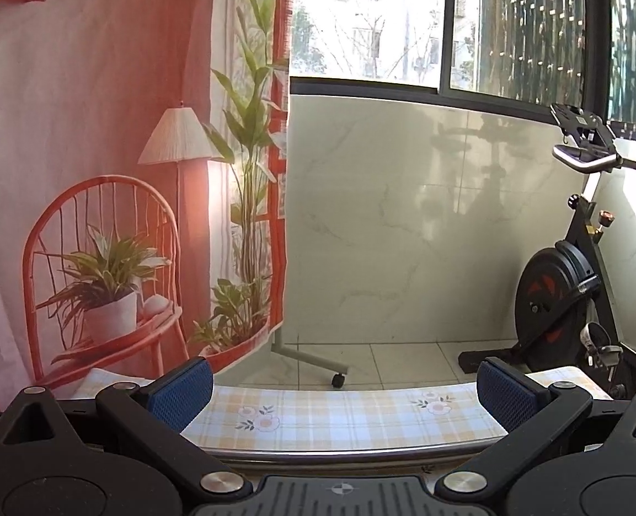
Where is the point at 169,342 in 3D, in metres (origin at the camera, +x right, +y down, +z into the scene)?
(-0.359, 0.201, 0.937)

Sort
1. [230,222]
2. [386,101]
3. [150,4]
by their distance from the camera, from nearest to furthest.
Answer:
[150,4], [230,222], [386,101]

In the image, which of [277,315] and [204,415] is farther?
[277,315]

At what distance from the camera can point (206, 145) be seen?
3.085 feet

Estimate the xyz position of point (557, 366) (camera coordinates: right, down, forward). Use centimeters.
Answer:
(81.5, 37.4, 120.7)

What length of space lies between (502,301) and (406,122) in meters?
0.873

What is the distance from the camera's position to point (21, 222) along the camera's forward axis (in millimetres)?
551

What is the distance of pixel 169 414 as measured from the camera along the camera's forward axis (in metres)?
0.107

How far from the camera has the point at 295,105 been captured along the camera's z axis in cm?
136.6

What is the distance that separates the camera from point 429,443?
1.712 ft

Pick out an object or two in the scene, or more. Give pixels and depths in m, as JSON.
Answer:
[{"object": "yellow plaid flowered cloth", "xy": [340, 418], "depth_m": 0.578}, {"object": "wheeled stand", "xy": [337, 379], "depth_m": 1.420}, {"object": "exercise bike", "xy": [583, 277], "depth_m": 1.119}]

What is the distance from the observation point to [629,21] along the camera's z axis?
3.813 ft

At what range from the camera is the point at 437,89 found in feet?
4.863

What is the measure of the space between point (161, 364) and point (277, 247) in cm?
56.1

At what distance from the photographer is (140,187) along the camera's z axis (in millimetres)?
786

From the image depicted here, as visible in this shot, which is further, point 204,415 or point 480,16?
point 480,16

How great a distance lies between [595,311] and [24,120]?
4.955 ft

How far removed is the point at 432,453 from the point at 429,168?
1194 millimetres
